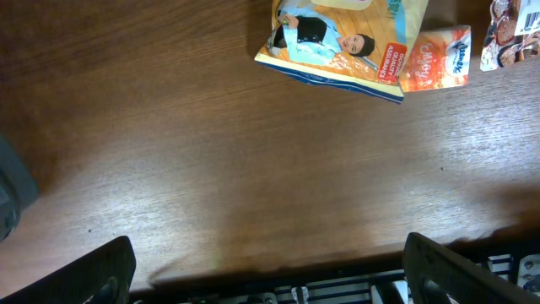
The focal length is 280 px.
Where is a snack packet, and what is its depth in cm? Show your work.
Position in the image: (340, 43)
Edge pixels: (271, 21), (409, 50)
Apparent span = √((409 − 271)² + (50 − 21)²) = 141 px
Physical span ≈ 11.6 cm
Depth = focal length × physical span / apparent span = 280 × 11.6 / 141 = 23.0 cm
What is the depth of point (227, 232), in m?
0.361
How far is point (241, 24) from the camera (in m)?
0.265
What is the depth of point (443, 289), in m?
0.075
